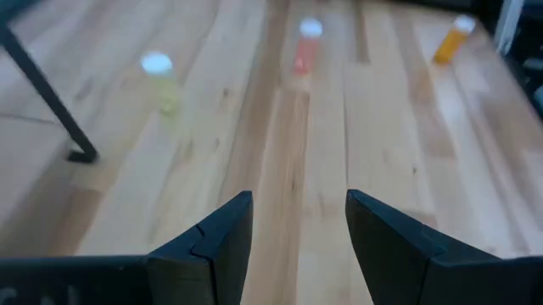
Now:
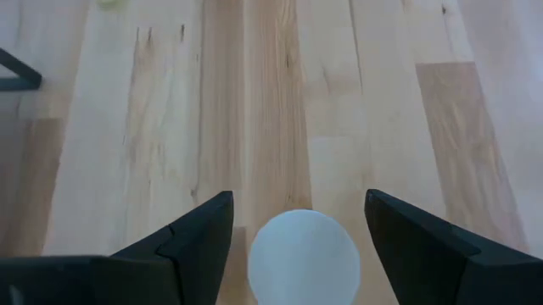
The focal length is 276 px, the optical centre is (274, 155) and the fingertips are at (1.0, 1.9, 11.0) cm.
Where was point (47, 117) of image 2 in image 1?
[91, 188]
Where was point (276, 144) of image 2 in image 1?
[273, 250]
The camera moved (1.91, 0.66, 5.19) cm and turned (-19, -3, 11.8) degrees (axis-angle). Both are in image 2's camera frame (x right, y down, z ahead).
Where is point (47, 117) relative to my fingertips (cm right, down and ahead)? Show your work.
Same point in image 1: (91, 188)
Lens distortion: small
With the camera's turn undone = (91, 188) rotated by (19, 3, -11.8) degrees = (113, 131)
Disparity in x = 113 - 47 = 66 px
Pixels from centre = 113 - 274 = -161 px
Depth = (focal length × move right - pixels from centre × move ahead) / disparity = (276 × 1.91 - (-161) × 5.19) / 66 = (527.16 - (-835.59)) / 66 = 1362.75 / 66 = 20.6 cm
Right of the camera ≈ -17.2 cm
Down from the camera ≈ -2.9 cm
Offset = (right, down, depth) - fingertips = (-17.2, -2.9, 20.6) - (1.0, 1.9, 11.0) = (-18.2, -4.8, 9.6) cm
Between the fingers? no
